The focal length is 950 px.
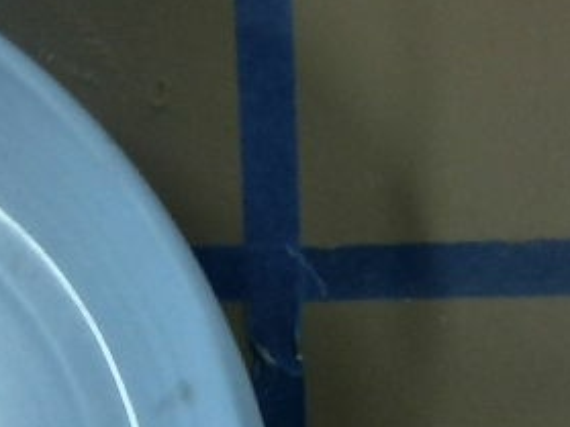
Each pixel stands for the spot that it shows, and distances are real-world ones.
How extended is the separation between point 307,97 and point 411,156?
0.020m

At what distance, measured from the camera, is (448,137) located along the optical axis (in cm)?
16.4

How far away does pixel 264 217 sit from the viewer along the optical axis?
167 mm

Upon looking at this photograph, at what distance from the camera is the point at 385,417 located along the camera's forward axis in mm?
171

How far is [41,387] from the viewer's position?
173mm

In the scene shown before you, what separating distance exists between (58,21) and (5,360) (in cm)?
6.3

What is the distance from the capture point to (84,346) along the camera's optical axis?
170mm

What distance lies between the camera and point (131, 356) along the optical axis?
0.167 m

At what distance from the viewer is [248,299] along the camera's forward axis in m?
0.170

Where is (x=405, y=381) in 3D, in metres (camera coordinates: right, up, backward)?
(0.021, -0.030, -0.170)

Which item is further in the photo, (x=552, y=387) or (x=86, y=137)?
(x=552, y=387)

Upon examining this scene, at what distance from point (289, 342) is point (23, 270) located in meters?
0.050

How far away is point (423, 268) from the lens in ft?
0.549

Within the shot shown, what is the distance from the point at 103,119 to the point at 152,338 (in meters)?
0.040

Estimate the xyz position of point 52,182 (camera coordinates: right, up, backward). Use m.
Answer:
(-0.040, 0.005, -0.160)

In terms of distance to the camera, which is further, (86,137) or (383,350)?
(383,350)

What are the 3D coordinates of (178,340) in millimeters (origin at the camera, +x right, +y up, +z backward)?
(-18, -21, -157)

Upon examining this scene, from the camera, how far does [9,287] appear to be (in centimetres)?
17.1

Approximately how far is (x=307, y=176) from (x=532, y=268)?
4.1 centimetres
